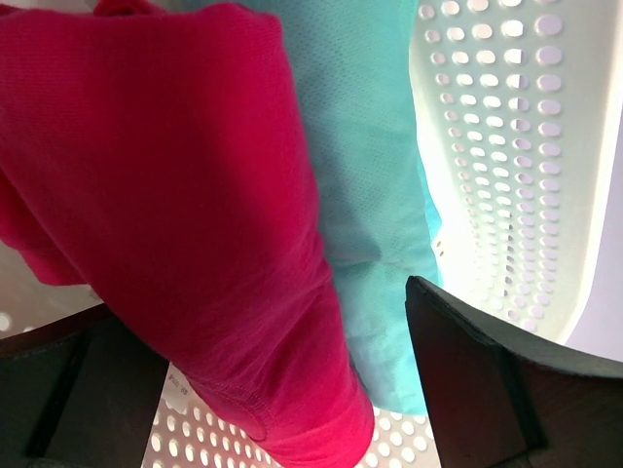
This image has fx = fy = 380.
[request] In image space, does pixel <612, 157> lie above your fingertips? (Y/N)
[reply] Y.
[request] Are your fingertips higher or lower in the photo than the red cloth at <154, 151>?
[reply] Lower.
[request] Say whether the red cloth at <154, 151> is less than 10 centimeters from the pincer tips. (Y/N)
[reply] Y.
